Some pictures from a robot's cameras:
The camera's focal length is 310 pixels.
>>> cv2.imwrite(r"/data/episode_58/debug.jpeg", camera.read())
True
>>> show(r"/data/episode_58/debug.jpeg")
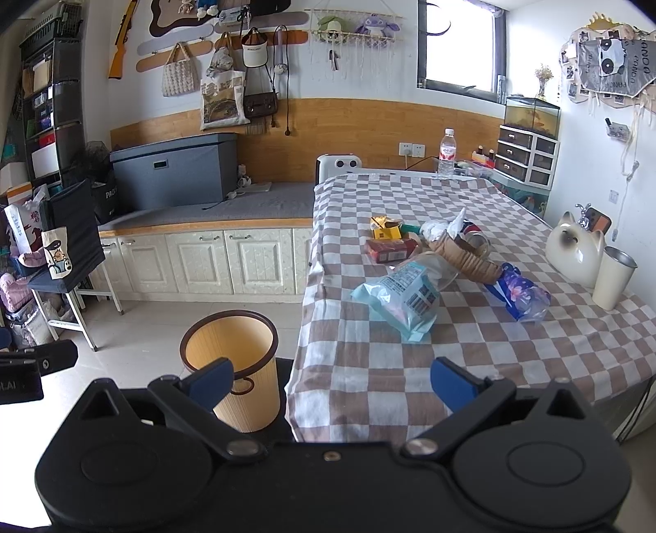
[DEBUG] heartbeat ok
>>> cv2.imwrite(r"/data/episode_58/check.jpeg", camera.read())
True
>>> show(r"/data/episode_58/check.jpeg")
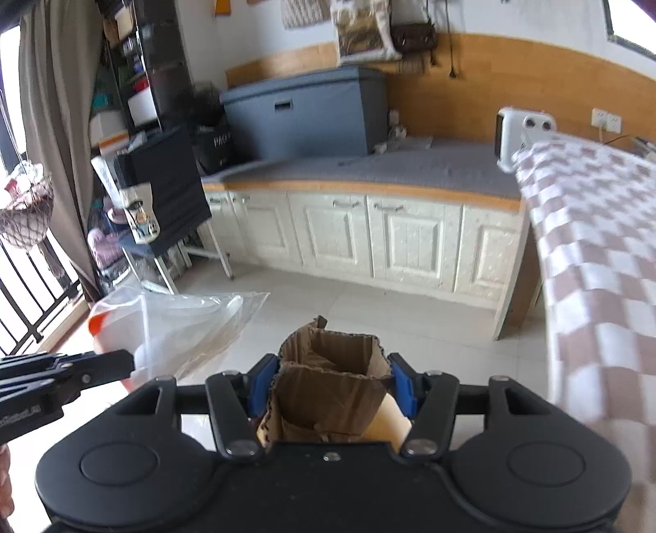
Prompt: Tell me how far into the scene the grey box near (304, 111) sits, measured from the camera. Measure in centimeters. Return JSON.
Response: {"result_cm": 112.6}

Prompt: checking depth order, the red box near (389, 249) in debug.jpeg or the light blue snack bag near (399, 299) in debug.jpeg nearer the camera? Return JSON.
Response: {"result": "light blue snack bag"}

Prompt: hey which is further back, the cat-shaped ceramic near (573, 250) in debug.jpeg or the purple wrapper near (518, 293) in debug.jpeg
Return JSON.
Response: {"result": "cat-shaped ceramic"}

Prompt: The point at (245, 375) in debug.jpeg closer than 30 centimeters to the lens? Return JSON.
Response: {"result": false}

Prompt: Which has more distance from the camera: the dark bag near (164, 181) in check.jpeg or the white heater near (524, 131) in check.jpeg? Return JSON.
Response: {"result": "dark bag"}

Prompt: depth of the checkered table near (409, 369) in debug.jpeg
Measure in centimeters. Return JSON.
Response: {"result_cm": 31.7}

